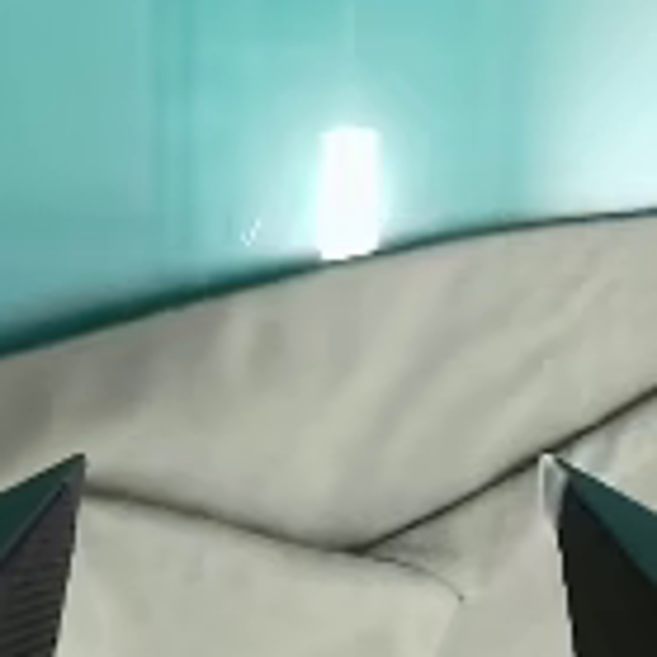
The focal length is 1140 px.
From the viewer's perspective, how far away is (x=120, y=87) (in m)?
0.280

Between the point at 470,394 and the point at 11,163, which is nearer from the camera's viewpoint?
the point at 11,163

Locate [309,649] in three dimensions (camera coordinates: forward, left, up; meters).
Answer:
(0.362, 0.006, -0.102)

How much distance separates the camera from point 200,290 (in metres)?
0.307

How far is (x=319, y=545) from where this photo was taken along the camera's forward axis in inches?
14.01

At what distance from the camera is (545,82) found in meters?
0.384

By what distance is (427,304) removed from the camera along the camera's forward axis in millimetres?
360

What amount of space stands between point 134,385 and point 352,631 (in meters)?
0.126

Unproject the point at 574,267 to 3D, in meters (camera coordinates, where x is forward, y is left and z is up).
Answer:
(0.411, -0.089, 0.022)

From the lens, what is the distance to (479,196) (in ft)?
1.221

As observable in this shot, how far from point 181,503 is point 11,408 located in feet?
0.205

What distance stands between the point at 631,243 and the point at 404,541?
14.6cm

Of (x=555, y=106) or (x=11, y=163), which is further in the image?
(x=555, y=106)

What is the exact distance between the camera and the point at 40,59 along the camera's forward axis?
26.6cm

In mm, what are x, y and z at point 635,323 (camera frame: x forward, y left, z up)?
(436, -118, 2)

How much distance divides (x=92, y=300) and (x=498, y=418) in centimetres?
16.8

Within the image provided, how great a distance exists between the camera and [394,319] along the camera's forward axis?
0.351 m

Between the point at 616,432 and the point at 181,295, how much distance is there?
21.1cm

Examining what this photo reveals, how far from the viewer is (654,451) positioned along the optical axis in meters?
0.457

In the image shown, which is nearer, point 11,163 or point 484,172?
point 11,163

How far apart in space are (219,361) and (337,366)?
0.043 metres
